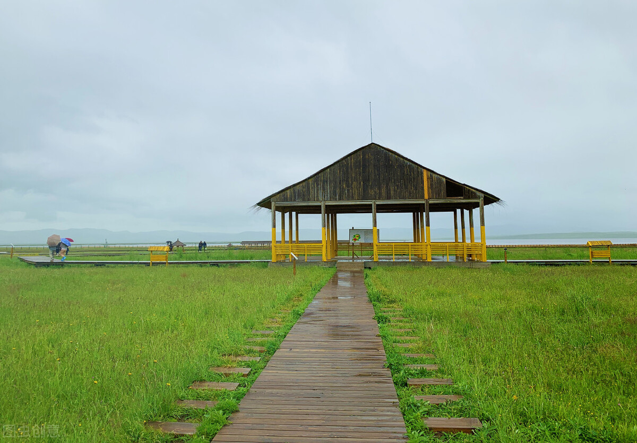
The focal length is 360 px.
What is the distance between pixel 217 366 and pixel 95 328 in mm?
3811

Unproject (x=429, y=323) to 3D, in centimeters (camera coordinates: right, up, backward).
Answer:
(216, -200, -707)

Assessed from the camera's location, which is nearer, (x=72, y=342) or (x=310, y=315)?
(x=72, y=342)

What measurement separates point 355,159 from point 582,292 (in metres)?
13.8

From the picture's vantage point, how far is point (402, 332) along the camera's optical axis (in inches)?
258

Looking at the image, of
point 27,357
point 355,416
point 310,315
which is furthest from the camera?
point 310,315

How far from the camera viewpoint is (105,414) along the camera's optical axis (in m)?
3.74

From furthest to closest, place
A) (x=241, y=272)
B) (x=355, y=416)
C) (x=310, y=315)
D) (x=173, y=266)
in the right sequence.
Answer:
(x=173, y=266) → (x=241, y=272) → (x=310, y=315) → (x=355, y=416)

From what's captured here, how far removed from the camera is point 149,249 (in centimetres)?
2409

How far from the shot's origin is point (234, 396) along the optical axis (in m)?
3.92

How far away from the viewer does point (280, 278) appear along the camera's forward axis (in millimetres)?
14930

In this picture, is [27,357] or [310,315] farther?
[310,315]

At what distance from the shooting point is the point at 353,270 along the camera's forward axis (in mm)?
19359

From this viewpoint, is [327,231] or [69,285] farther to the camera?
[327,231]

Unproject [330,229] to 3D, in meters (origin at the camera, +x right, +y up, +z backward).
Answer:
(0.83, -0.55, -25.30)

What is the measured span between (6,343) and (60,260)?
82.8 feet

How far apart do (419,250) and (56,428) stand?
65.0 feet

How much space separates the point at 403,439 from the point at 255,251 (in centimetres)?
3534

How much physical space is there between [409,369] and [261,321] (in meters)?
3.69

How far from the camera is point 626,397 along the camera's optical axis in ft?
13.3

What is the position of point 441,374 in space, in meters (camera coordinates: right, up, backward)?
(1.54, -1.92, -4.54)

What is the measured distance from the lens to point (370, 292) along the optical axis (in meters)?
10.7

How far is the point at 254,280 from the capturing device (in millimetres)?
14234
